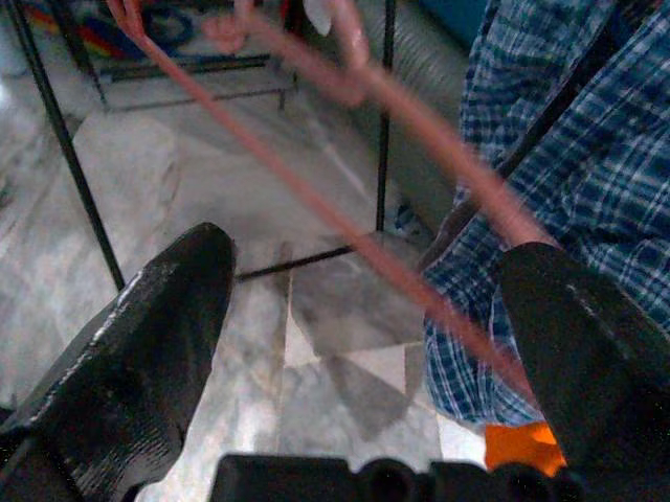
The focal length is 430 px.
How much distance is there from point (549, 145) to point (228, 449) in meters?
0.710

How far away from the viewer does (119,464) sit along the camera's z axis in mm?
61

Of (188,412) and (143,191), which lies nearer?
(188,412)

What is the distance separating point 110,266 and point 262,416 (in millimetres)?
387

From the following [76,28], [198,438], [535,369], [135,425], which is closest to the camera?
[135,425]

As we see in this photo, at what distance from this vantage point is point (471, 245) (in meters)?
0.326

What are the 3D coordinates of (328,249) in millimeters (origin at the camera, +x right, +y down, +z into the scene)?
(-18, 11, 1005)

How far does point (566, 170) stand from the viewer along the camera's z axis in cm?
25.8

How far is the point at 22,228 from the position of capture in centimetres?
91.4

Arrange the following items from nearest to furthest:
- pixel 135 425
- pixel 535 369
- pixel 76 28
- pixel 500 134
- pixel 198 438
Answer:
pixel 135 425, pixel 535 369, pixel 500 134, pixel 198 438, pixel 76 28

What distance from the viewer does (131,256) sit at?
2.999ft

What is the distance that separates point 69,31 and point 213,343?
122.3cm

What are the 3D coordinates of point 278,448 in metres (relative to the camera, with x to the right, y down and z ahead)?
(-0.101, 0.362, 0.750)

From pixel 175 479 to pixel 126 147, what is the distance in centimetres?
79.4

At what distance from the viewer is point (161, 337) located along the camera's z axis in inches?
2.55

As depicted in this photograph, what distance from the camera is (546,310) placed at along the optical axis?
8.1cm

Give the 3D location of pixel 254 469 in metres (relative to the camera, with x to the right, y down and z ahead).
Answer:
(-0.010, 0.027, 0.051)

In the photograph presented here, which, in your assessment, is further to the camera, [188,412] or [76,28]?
[76,28]

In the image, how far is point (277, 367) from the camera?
2.728 feet

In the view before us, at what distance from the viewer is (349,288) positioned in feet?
3.134

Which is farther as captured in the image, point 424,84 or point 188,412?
point 424,84

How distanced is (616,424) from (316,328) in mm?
842

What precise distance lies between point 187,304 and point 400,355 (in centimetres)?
85.7
